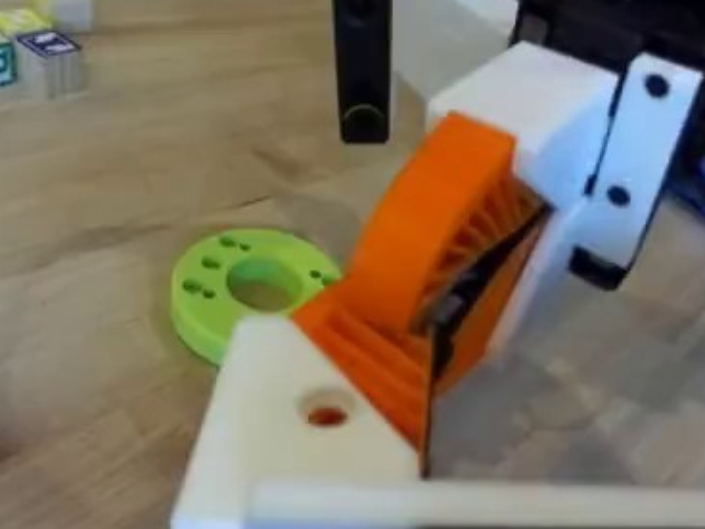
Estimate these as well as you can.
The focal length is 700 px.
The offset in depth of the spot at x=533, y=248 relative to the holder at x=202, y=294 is -13 cm.
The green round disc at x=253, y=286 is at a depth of 37 cm.
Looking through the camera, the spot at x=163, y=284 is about 36 cm away.
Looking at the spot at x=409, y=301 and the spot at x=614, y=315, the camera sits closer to the spot at x=409, y=301.
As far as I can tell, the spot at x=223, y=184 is 44 cm from the camera.
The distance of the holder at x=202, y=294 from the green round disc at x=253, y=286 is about 4 cm.
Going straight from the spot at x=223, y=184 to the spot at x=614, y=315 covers 26 cm.
